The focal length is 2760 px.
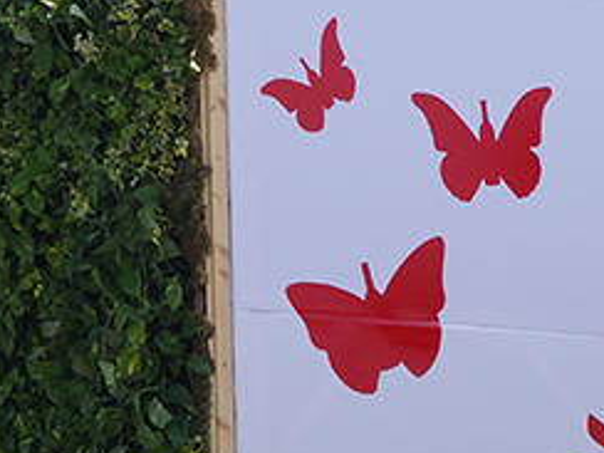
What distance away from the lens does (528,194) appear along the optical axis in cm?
883

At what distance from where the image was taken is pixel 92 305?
8162 millimetres

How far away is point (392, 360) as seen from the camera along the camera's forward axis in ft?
27.7

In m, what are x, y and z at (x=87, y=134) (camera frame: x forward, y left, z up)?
(8.25, 0.64, 0.27)

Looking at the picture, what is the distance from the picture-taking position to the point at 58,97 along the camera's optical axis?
27.1ft

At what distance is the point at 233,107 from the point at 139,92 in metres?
0.28

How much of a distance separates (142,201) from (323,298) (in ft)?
2.09

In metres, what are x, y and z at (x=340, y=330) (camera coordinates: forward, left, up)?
(8.33, -0.11, -0.31)

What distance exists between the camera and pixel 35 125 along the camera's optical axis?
8.39 metres

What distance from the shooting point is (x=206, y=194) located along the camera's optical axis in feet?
26.7

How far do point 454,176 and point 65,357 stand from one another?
1377 millimetres

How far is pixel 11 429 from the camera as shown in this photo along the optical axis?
27.1 feet

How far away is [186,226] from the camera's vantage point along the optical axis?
26.9 ft

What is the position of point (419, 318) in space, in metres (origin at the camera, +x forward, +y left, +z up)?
(8.53, -0.35, -0.28)

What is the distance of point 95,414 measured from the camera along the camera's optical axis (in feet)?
26.5
